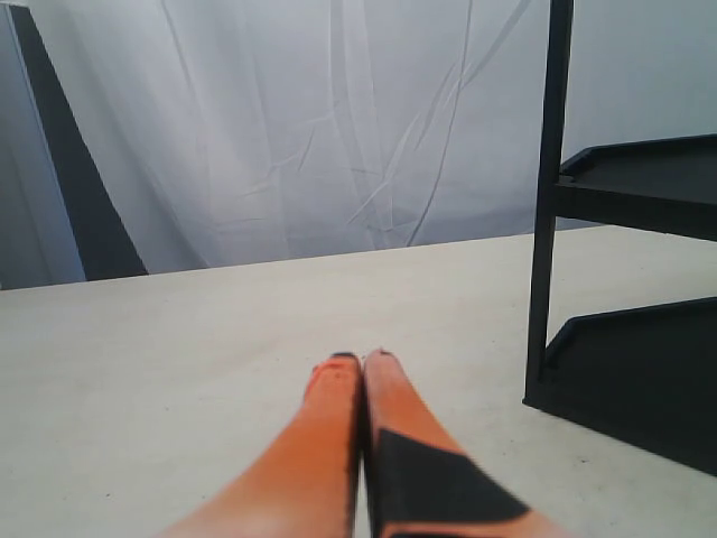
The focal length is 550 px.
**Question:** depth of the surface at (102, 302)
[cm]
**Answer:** ~64.8 centimetres

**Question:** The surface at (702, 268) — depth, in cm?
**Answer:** ~61.6 centimetres

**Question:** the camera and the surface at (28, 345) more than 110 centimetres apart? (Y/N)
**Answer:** N

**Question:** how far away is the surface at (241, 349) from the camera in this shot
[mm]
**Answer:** ~531 millimetres

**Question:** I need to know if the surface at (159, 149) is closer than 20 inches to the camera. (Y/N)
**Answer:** N

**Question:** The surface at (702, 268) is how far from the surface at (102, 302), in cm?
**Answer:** ~68.1 centimetres

